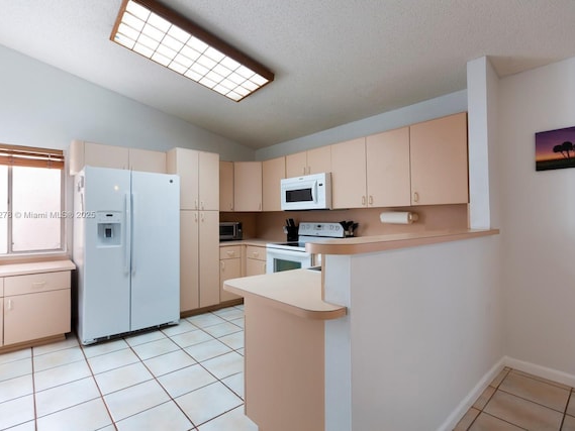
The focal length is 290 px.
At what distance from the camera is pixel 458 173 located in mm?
2337

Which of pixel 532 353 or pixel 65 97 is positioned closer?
pixel 532 353

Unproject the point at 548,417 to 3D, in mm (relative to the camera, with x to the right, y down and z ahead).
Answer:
(1527, 1182, 1702)

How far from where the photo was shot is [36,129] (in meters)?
3.11

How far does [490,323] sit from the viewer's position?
6.86 ft

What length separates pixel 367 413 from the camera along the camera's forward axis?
109cm

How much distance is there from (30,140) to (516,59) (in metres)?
4.45

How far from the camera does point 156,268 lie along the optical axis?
3.12 m

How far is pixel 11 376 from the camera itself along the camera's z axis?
2.21m

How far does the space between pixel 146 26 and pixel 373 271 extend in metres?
2.43

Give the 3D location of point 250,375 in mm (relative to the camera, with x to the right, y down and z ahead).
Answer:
(-196, 848, 1545)

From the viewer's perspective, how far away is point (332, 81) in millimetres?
2681

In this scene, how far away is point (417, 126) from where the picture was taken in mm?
2567

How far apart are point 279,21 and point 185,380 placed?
266cm

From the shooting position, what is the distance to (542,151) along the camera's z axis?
212 cm

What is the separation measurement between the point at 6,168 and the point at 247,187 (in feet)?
8.62

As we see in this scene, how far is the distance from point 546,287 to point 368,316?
1918 mm

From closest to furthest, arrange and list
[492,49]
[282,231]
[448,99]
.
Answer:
[492,49] → [448,99] → [282,231]

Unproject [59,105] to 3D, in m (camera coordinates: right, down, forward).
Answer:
(-2.50, -1.21, 3.22)

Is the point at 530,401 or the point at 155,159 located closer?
the point at 530,401

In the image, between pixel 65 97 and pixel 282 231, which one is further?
pixel 282 231

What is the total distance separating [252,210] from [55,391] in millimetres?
2793

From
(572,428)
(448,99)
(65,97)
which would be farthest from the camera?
(65,97)
